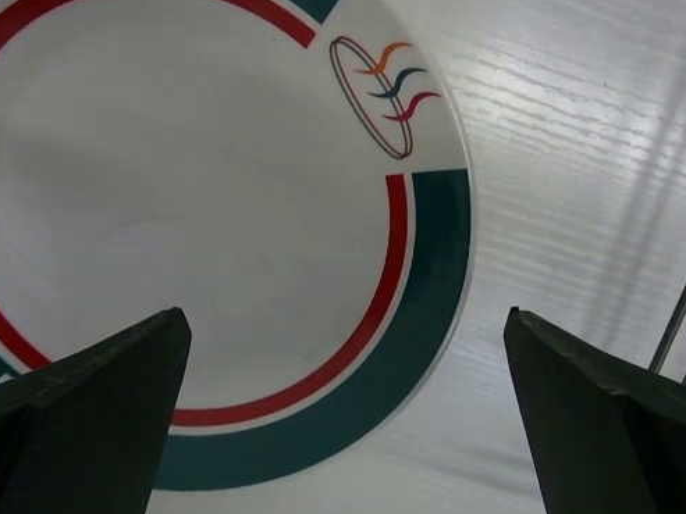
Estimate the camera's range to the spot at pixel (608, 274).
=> around 7.4 inches
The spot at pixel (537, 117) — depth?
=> around 6.8 inches
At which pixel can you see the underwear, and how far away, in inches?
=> not found
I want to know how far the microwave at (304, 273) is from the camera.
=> not found
